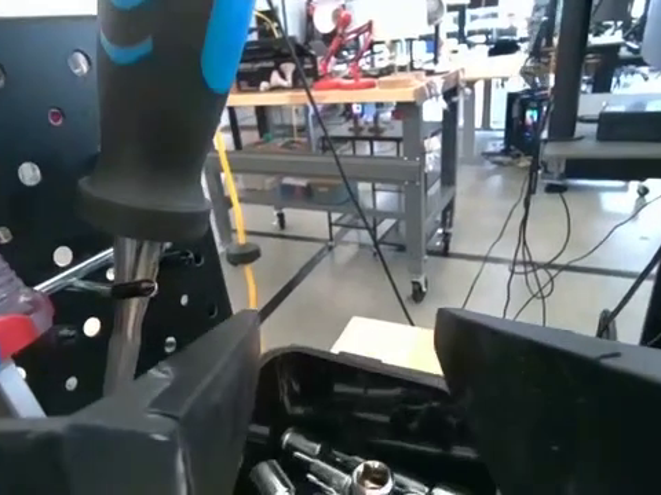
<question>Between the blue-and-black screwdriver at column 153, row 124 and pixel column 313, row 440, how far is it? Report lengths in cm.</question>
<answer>About 15.9 cm.</answer>
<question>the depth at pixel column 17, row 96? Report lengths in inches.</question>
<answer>About 4.4 in.</answer>
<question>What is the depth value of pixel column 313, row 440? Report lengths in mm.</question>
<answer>About 201 mm.</answer>
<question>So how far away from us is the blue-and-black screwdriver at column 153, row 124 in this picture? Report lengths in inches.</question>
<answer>About 3.8 in.</answer>
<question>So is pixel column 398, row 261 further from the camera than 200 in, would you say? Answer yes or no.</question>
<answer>No.</answer>
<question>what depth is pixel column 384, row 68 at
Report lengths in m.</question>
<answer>About 1.889 m.</answer>
